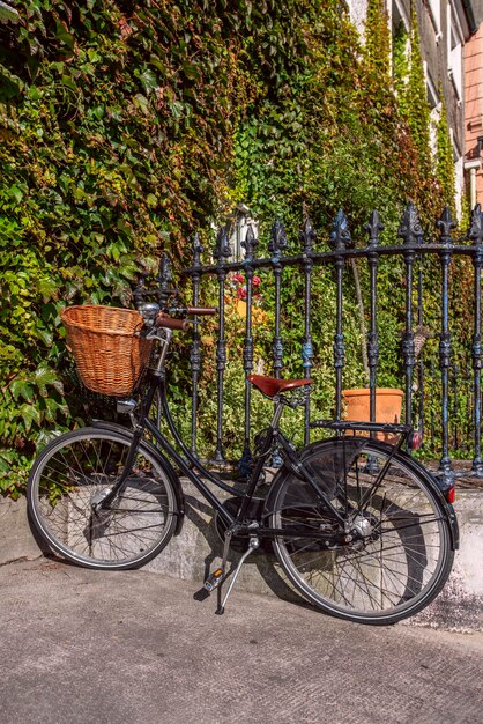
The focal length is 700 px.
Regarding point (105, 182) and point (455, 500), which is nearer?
point (455, 500)

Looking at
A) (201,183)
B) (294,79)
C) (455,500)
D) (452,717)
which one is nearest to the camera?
(452,717)

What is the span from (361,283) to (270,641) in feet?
17.3

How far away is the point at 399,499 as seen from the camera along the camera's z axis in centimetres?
306

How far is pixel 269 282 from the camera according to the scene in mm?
6707

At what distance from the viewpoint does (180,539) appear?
11.6 feet

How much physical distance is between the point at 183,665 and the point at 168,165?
9.59 feet

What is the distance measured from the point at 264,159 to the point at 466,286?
4908 millimetres

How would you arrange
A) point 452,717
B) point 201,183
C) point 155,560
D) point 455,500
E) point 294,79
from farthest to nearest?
point 294,79, point 201,183, point 155,560, point 455,500, point 452,717

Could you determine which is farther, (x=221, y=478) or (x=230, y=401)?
(x=230, y=401)

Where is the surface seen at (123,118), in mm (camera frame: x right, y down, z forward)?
(-669, -1375, 3955)

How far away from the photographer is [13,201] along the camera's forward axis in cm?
348

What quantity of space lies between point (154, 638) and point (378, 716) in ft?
3.06

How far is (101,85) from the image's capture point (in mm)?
3877

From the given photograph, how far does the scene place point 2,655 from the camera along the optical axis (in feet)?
8.25

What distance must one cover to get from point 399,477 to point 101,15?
2.93 metres

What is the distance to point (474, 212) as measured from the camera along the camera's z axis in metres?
3.21

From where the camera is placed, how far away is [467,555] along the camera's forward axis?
9.72ft

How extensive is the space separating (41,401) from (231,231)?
3.51 m

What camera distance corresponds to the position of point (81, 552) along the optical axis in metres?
3.80

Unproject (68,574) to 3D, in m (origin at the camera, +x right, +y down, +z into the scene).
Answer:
(-0.86, 1.06, 3.49)

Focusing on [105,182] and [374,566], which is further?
[105,182]

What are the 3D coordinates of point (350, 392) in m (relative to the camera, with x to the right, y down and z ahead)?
(0.79, 0.22, 5.04)
